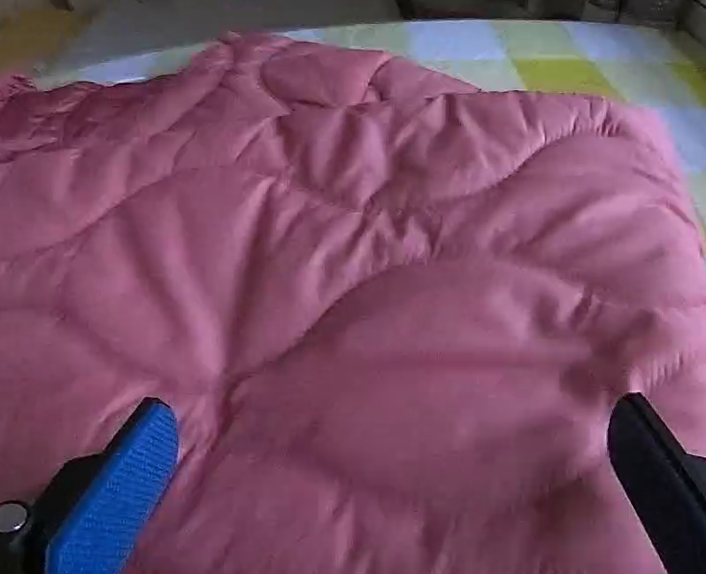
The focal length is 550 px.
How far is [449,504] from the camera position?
4.40 inches

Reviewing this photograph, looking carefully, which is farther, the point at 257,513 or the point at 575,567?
the point at 257,513

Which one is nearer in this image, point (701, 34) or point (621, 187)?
point (621, 187)

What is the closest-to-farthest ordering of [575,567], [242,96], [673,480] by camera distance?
[673,480] < [575,567] < [242,96]

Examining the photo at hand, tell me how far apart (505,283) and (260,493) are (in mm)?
78

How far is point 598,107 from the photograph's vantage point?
0.166 meters

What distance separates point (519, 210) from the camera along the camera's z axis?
0.145 m

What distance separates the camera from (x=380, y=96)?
8.77 inches

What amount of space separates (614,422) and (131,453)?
0.091m

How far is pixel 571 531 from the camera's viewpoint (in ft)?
0.334

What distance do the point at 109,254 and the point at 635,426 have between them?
0.162 m

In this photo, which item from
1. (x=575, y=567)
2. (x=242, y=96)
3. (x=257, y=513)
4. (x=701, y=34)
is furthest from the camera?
(x=701, y=34)

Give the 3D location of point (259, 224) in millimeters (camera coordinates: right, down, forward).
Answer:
(-28, -19, 166)

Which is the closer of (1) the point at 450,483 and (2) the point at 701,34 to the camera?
(1) the point at 450,483

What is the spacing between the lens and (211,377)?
143 millimetres

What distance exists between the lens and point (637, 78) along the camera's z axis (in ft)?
0.897

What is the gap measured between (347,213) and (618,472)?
0.333ft

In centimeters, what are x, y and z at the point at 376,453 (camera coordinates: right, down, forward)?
(0.5, 3.8, 12.2)

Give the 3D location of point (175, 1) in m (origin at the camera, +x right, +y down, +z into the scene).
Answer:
(-0.301, -0.464, 0.796)

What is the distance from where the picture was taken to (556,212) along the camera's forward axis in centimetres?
14.4

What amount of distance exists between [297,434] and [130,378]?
51mm

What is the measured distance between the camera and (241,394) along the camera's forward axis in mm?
138
